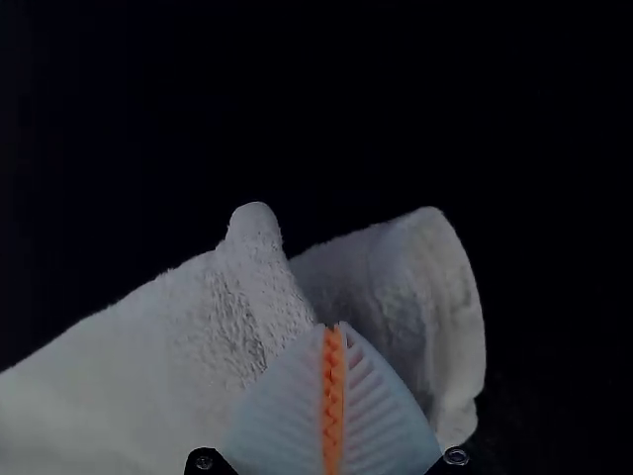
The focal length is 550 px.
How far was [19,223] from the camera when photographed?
0.363 m

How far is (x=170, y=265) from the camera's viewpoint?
28.1cm

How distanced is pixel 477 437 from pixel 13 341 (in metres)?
0.354

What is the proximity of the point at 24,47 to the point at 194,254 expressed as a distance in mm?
291

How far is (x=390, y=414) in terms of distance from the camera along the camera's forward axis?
0.114m

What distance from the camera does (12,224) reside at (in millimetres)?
369

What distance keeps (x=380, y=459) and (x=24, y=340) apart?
1.150ft

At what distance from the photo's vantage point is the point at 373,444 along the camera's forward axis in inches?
4.32

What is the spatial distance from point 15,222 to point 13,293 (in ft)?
0.186

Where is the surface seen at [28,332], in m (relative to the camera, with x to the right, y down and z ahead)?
(-0.225, 0.065, 0.354)

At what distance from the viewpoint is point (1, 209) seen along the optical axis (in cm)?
38.0

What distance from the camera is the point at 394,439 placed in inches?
4.33

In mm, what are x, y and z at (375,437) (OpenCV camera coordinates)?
(11, 41, 111)

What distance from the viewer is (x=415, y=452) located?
108 millimetres

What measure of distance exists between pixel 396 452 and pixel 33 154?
0.360 metres

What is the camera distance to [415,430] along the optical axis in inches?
4.38

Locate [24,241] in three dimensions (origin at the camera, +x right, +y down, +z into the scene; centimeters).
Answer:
(-22.8, -0.4, 35.8)
